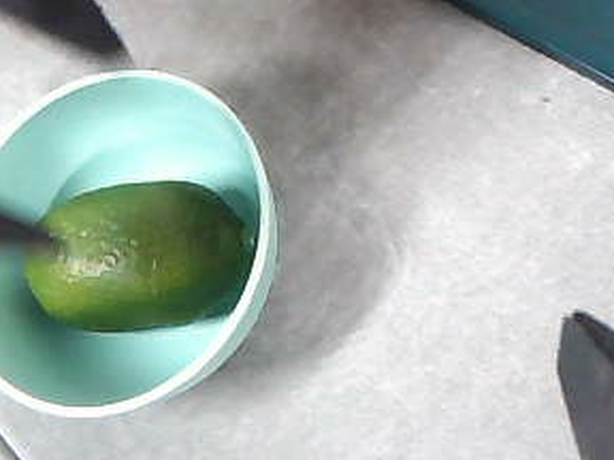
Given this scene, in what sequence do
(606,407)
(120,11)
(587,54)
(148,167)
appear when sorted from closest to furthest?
(606,407) → (587,54) → (148,167) → (120,11)

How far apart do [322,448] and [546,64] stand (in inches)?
6.24

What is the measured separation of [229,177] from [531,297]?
0.391ft

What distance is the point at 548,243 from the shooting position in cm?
33.6

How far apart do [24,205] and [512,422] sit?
0.189m

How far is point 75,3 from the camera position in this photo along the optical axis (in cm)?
25.1

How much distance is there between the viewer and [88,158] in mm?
373

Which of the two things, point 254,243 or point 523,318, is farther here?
point 254,243

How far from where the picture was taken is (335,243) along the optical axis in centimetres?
35.8

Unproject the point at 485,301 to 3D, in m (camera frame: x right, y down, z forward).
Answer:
(0.061, 0.024, 0.338)

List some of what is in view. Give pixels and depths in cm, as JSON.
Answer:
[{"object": "bowl", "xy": [114, 133], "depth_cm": 36.8}]

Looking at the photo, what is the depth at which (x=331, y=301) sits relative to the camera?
35.3 cm

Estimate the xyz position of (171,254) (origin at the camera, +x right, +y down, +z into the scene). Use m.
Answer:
(-0.045, 0.008, 0.322)

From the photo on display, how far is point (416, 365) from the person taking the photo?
33.9cm

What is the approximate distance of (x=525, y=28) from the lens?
0.353 metres

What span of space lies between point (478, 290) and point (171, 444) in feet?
0.404

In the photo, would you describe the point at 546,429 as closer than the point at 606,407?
No

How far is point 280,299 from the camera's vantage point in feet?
1.178
